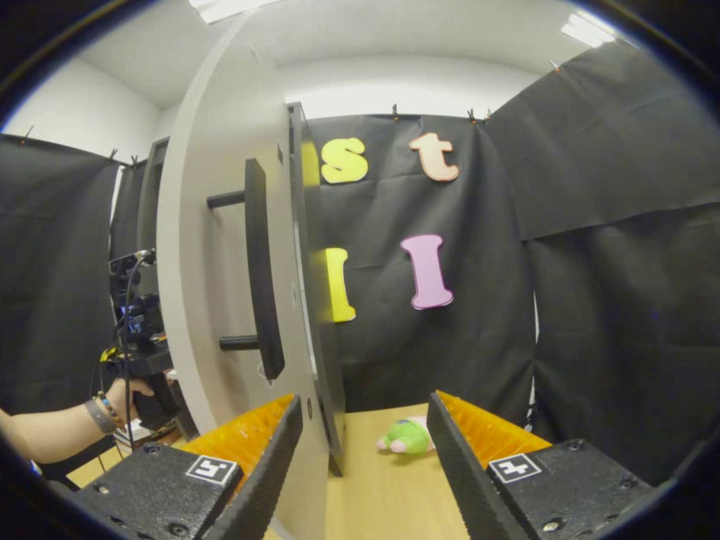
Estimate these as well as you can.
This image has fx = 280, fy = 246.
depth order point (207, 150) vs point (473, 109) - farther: Point (473, 109).
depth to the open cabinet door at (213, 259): 138 mm.
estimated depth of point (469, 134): 981 mm.
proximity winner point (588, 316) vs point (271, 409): Point (271, 409).
